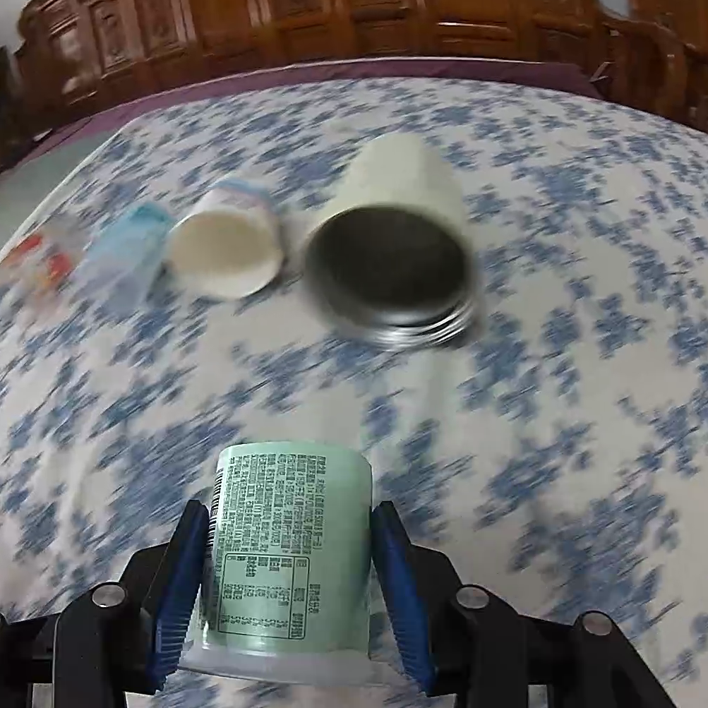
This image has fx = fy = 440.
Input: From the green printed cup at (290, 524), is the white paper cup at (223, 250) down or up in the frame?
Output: up
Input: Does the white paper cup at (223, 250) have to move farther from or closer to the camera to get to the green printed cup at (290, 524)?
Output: closer
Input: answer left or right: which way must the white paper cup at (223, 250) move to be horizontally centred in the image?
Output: right
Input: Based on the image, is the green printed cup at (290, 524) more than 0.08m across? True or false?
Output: false
